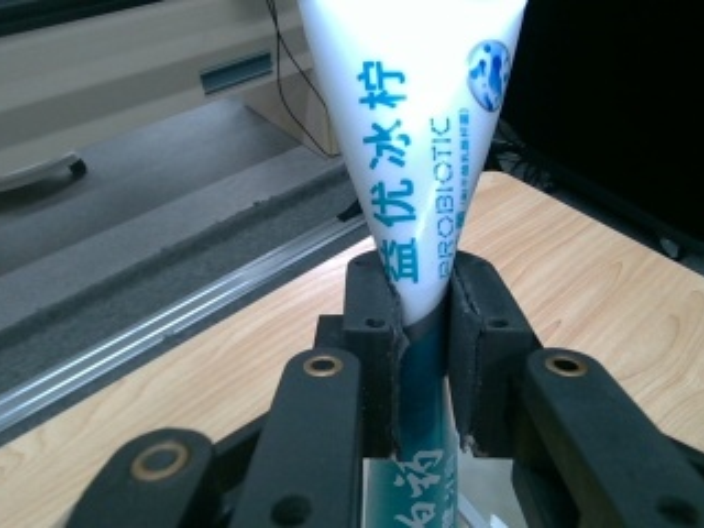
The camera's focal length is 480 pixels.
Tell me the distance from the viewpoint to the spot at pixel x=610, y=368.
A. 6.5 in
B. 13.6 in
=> B
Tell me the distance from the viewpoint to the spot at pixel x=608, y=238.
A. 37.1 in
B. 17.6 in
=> B
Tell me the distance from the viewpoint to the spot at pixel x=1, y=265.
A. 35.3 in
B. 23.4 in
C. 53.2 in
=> C
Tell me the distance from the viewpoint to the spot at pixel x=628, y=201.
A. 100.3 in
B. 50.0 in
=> B
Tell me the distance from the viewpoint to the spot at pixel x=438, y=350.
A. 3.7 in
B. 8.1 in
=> A
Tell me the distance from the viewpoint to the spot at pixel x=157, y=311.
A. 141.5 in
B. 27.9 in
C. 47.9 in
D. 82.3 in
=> C
